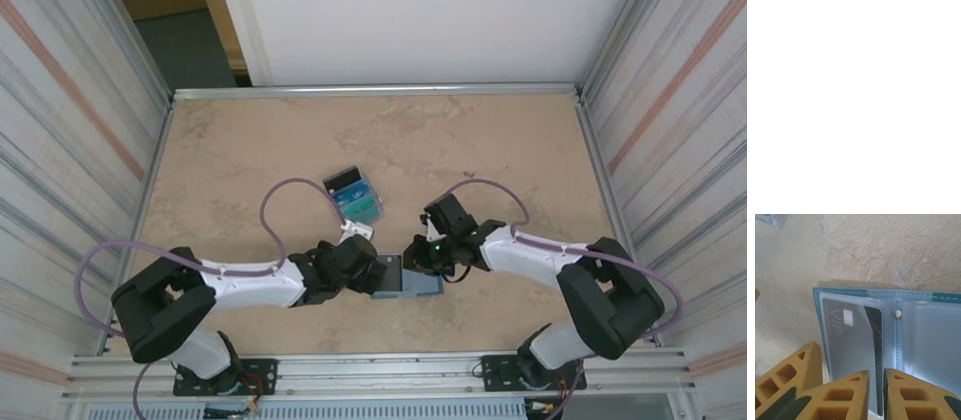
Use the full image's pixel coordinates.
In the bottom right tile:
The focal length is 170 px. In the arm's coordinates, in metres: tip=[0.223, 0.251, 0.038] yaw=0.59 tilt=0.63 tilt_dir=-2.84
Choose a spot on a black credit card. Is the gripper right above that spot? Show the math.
Black credit card: pixel (848, 338)
Going straight down, the gripper lands at: (899, 357)
Gap right in the image ≈ -0.045 m
Gap up in the image ≈ 0.003 m
Image right, in the arm's axes = (cos(yaw), sin(yaw)) = (cos(0.59), sin(0.59)) = (0.831, 0.556)
Image up, in the arm's axes = (-sin(yaw), cos(yaw)) = (-0.556, 0.831)
Move = gap right · image right + gap up · image up = -0.045 · (0.831, 0.556) + 0.003 · (-0.556, 0.831) = (-0.039, -0.023) m
Target = tip + move = (0.223, 0.251) + (-0.039, -0.023) = (0.184, 0.228) m
Length of the move = √((-0.039)² + (-0.023)²) = 0.045 m
Lined up (within 0.02 m)? 0.045 ≥ 0.02, so no
